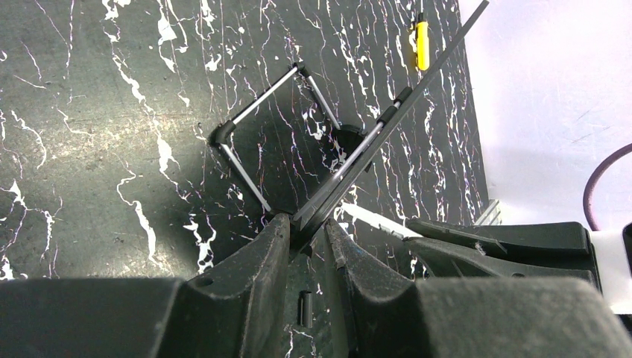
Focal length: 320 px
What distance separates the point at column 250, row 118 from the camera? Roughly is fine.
34 centimeters
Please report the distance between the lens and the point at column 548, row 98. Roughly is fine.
68 centimeters
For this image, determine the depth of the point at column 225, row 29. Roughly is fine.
32 centimeters
